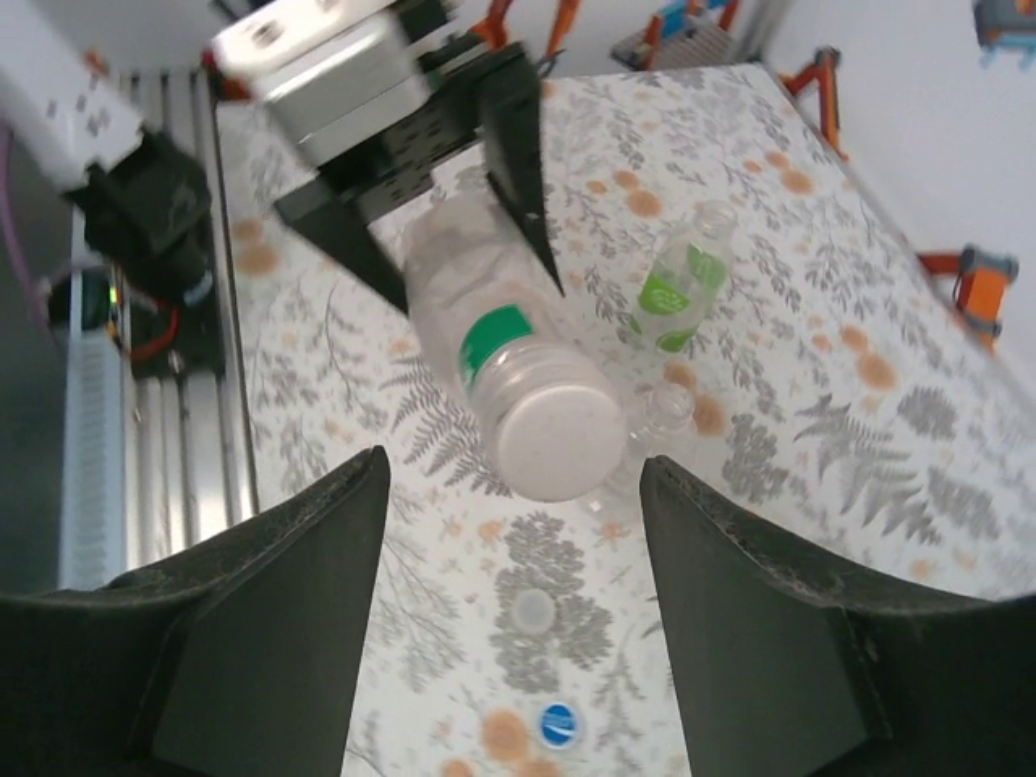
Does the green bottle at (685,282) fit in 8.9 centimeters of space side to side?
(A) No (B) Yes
(B)
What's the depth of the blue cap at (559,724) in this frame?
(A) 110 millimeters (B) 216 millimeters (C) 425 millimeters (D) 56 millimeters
(C)
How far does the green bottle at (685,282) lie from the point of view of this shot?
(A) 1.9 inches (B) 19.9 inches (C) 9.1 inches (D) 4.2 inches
(B)
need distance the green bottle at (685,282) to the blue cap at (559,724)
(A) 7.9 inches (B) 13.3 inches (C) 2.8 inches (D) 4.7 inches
(B)
